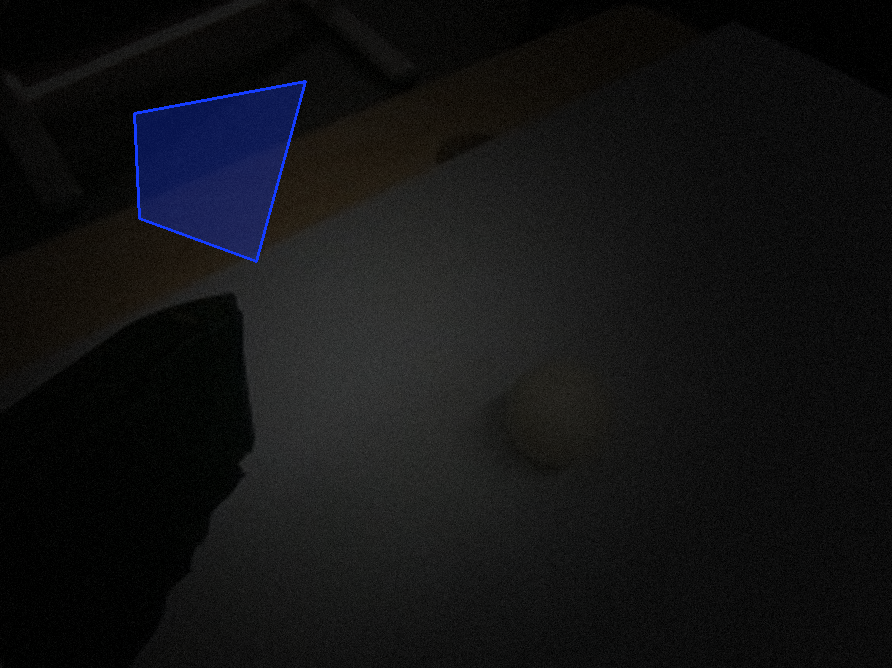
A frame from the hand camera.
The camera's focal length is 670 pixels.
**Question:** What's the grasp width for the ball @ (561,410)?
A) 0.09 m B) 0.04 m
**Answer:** B

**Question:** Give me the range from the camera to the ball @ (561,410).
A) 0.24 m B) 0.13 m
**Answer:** A

